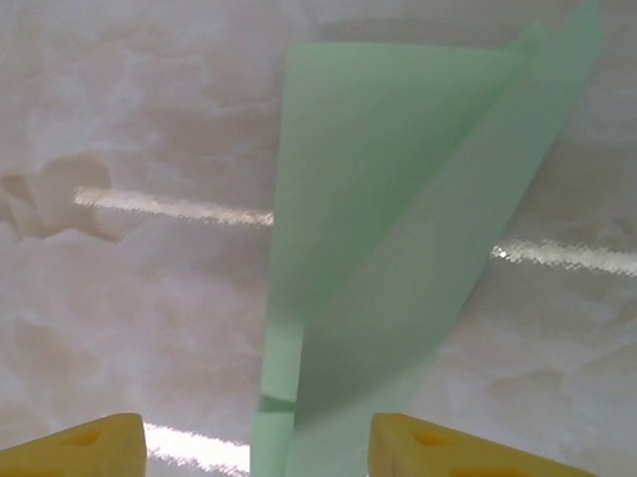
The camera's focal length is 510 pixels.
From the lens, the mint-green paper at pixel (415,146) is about 139 millimetres away.
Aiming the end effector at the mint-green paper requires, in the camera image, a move up.
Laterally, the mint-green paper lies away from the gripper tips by 44 millimetres to the right.
